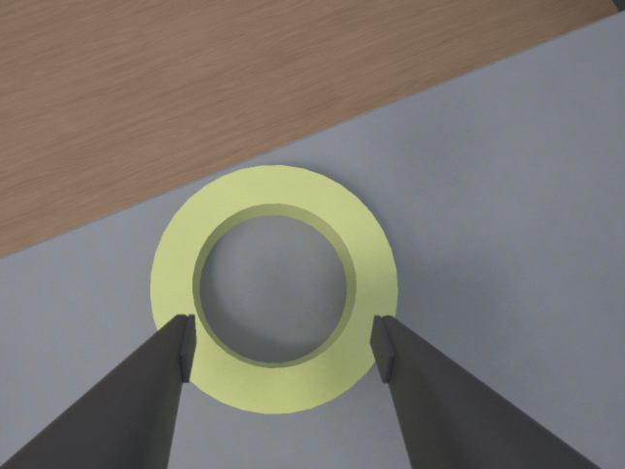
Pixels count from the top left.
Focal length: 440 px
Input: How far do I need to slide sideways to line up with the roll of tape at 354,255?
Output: 3.6 centimetres right
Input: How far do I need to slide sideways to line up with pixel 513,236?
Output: 12.7 centimetres right
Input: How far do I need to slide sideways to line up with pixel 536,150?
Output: 14.6 centimetres right
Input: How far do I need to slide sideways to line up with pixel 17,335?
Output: 13.0 centimetres left
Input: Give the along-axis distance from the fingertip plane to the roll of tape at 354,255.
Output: About 6.7 centimetres
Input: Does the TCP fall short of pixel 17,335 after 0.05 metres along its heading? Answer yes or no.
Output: Yes
